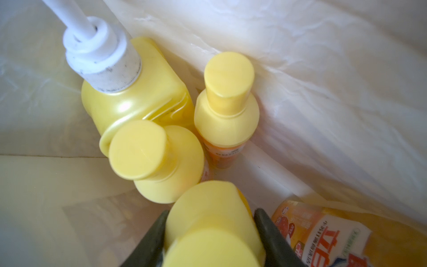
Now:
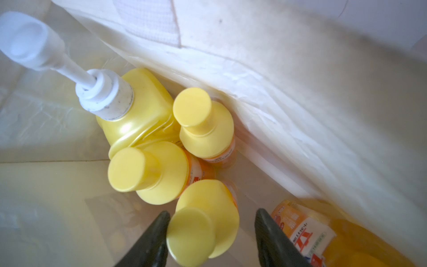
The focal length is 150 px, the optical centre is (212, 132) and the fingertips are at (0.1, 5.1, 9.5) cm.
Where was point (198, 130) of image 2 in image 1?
[230, 106]
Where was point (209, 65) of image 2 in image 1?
[268, 12]
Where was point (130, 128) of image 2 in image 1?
[132, 107]
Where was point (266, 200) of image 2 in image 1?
[266, 200]
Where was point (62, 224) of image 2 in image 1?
[31, 241]
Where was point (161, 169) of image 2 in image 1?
[177, 156]
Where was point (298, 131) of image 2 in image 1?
[373, 99]
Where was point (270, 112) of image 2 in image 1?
[328, 83]
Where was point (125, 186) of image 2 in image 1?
[135, 173]
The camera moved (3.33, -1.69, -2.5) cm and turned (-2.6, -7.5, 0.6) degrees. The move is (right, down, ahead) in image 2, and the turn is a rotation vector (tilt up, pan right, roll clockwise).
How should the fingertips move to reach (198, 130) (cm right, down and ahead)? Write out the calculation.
Same point in image 1: (230, 106)
Lens distortion: small
Corrected for the turn = (230, 106) rotated by (2.6, 7.5, -0.6) degrees = (250, 98)
Shift in x = 250 - 198 = 52 px
Pixels from centre = 250 - 212 = 38 px
Depth = (focal length × move right - pixels from centre × move ahead) / shift = (150 × 3.33 - 38 × (-2.5)) / 52 = (499.5 - (-95)) / 52 = 594.5 / 52 = 11.4 cm
Right of the camera = (x - centre x) × depth / focal length = (198 - 212) × 11.4 / 150 = -1.1 cm
Down from the camera = (y - centre y) × depth / focal length = (130 - 132) × 11.4 / 150 = -0.2 cm
Offset = (right, down, depth) - fingertips = (-1.1, -0.2, 11.4) - (0.1, 5.1, 9.5) = (-1.2, -5.3, 1.9) cm
Is that point where the fingertips would close? no
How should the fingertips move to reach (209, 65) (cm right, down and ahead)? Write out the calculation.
Same point in image 1: (268, 12)
Lens distortion: small
Corrected for the turn = (268, 12) rotated by (2.6, 7.5, -0.6) degrees = (293, -8)
Shift in x = 293 - 209 = 84 px
Pixels from centre = 293 - 212 = 81 px
Depth = (focal length × move right - pixels from centre × move ahead) / shift = (150 × 3.33 - 81 × (-2.5)) / 84 = (499.5 - (-202.5)) / 84 = 702 / 84 = 8.4 cm
Right of the camera ≈ -0.2 cm
Down from the camera ≈ -3.5 cm
Offset = (right, down, depth) - fingertips = (-0.2, -3.5, 8.4) - (0.1, 5.1, 9.5) = (-0.3, -8.6, -1.1) cm
Is that point where the fingertips would close? no
